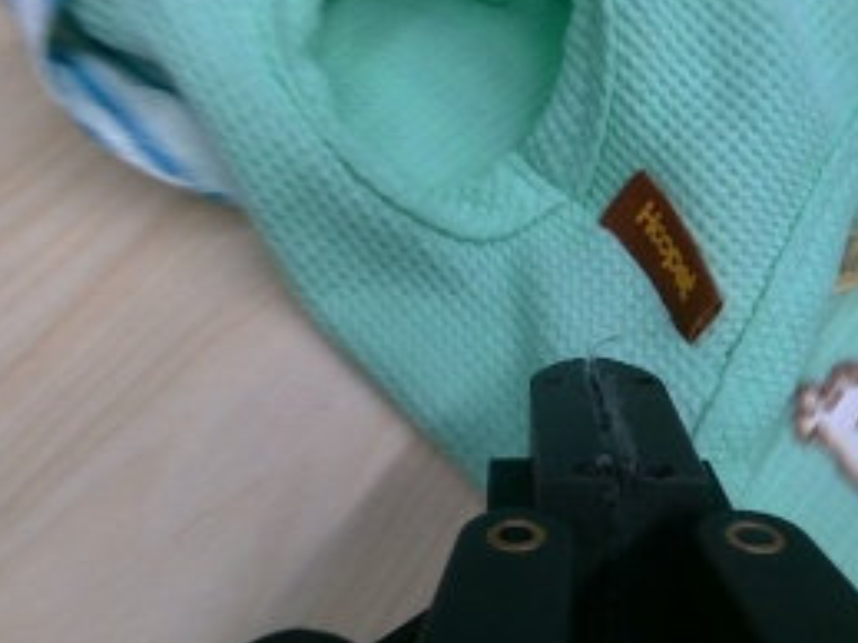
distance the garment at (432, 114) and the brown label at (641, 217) 4.9 centimetres.
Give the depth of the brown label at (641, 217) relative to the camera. 12.9 centimetres.
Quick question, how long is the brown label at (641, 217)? 2.8 centimetres.
